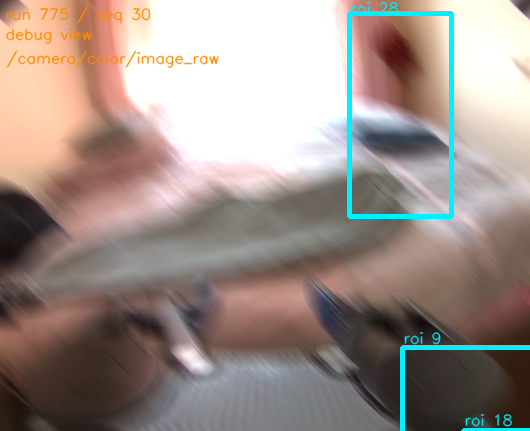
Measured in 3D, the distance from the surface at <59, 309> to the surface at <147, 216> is 34 cm.
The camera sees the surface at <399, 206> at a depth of 39 cm.
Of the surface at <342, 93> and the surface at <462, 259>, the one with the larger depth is the surface at <342, 93>.
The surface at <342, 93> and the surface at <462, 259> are 216 cm apart.
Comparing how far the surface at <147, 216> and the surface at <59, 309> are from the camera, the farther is the surface at <147, 216>.
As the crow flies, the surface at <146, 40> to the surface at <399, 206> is 220 cm.
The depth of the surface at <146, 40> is 142 cm.
